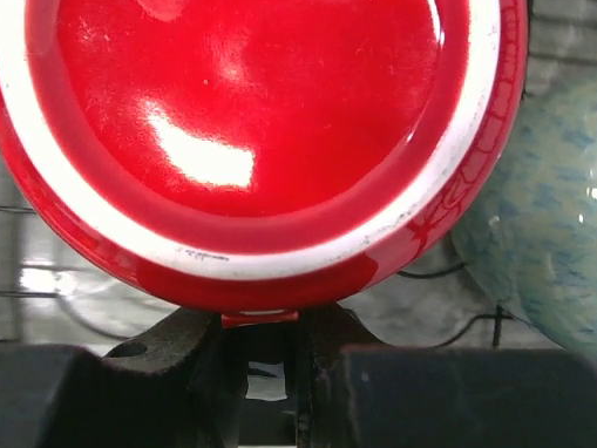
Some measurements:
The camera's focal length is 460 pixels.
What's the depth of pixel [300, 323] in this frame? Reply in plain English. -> Pixel [300, 323] lies at roughly 3.6 in from the camera.
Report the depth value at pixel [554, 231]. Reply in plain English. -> Pixel [554, 231] is at a depth of 5.7 in.
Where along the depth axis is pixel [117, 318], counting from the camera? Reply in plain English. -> Pixel [117, 318] has a depth from the camera of 8.6 in.
